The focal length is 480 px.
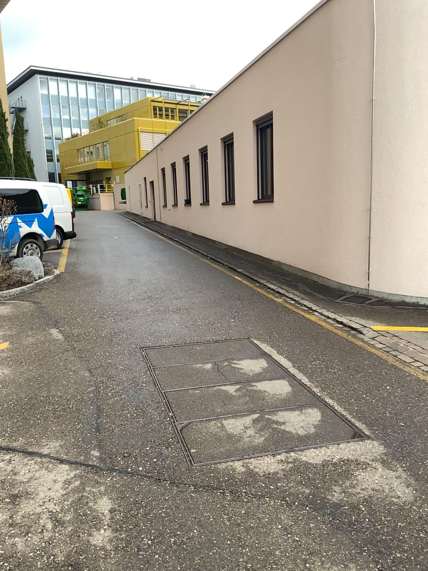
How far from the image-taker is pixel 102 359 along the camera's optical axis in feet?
14.8

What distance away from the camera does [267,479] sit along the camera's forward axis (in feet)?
8.57

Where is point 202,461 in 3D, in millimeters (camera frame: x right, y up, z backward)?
(-60, -1072, -2791)

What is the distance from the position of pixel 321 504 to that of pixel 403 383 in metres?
1.92

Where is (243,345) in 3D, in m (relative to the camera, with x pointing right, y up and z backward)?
(0.31, -0.69, -4.89)

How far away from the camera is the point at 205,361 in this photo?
446 cm

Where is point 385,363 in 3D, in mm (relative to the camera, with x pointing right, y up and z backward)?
(1620, -791, -4457)

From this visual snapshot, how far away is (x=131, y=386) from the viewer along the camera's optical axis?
3.93 m

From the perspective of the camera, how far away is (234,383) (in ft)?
12.9

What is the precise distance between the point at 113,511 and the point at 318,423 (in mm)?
1524

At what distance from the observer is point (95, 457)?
2.83 m

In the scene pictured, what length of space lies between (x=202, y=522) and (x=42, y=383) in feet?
7.07

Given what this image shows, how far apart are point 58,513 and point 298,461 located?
4.42ft

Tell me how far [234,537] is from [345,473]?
0.82 m

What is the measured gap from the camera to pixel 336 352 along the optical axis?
4711 mm

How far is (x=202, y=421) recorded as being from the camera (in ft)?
10.8

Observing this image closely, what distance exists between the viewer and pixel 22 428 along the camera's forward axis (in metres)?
3.17
